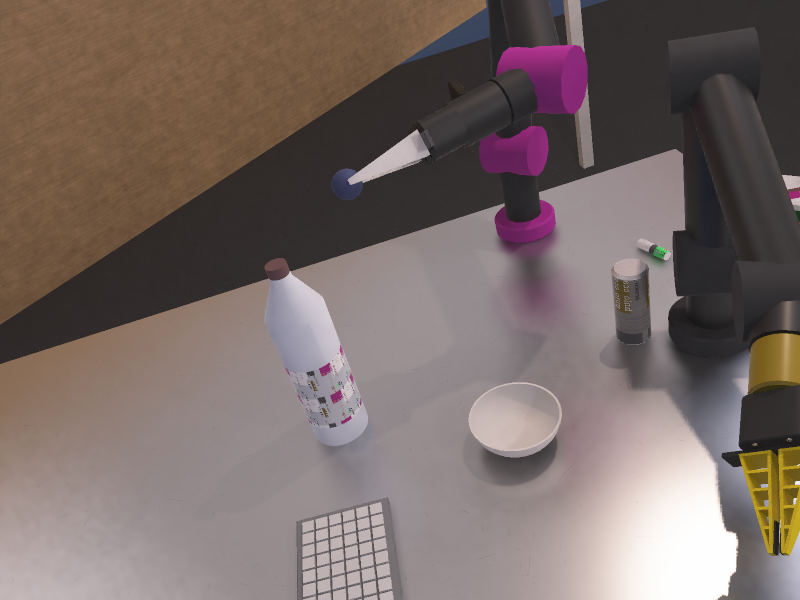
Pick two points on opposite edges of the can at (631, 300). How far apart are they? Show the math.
True size ≈ 5.0 cm
Edges: (614, 302), (649, 300)
Size in pixels = √((649 − 614)² + (302 − 300)²) = 35 px
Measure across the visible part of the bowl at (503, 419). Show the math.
True size ≈ 12.7 cm
Edges: (469, 419), (560, 419)
Size in pixels = 560 − 469 = 91 px
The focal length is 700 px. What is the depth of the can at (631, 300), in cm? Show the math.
Distance from the camera = focal length × true size ÷ size in pixels = 700 × 5.0 ÷ 35 = 100.0 cm
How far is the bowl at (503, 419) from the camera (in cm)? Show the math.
Distance from the camera = focal length × true size ÷ size in pixels = 700 × 12.7 ÷ 91 = 97.7 cm
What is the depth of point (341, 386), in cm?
101.6
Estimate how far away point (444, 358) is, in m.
1.171
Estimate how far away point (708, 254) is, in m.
0.955
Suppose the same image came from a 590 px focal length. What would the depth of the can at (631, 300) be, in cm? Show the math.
Distance from the camera = focal length × true size ÷ size in pixels = 590 × 5.0 ÷ 35 = 84.3 cm
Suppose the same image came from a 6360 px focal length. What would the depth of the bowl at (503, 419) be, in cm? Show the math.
Distance from the camera = focal length × true size ÷ size in pixels = 6360 × 12.7 ÷ 91 = 887.6 cm
